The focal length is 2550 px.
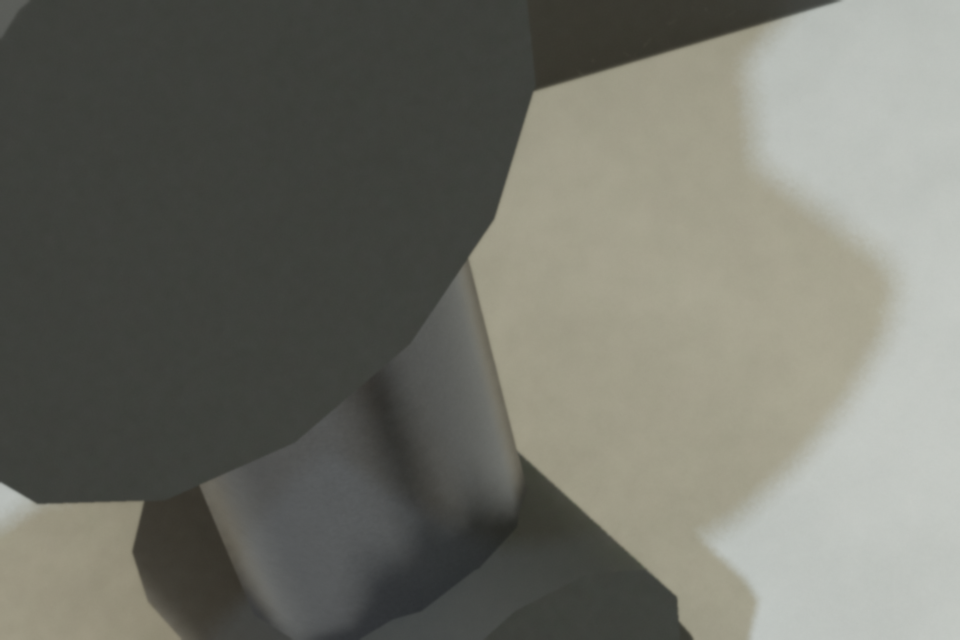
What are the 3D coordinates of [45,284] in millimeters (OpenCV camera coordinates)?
(-47, -4, 277)

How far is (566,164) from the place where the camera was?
2.603ft

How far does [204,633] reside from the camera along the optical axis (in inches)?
22.42

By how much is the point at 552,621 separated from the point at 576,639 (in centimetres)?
1.3

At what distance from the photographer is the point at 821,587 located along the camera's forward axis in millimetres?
689

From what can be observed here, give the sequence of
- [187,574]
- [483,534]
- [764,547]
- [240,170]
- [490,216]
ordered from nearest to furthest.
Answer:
[240,170] → [490,216] → [483,534] → [187,574] → [764,547]

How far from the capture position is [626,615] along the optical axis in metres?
0.553

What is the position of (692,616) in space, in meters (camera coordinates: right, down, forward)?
(0.058, 0.081, 0.695)

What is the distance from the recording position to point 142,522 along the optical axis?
581mm

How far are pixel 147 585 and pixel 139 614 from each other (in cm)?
15.8

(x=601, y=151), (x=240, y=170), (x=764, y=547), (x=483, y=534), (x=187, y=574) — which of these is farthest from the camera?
(x=601, y=151)

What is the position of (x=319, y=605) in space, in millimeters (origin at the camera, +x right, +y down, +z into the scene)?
(-33, 59, 527)

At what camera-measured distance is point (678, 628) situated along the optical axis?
0.572 meters

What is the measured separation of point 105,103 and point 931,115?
52.9cm

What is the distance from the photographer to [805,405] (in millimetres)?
722

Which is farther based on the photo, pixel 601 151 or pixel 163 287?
pixel 601 151

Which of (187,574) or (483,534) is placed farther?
(187,574)

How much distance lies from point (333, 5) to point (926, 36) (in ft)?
1.727

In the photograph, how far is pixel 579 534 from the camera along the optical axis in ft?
1.800

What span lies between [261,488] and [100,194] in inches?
8.93

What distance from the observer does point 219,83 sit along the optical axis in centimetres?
27.7

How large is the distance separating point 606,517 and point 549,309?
0.076m
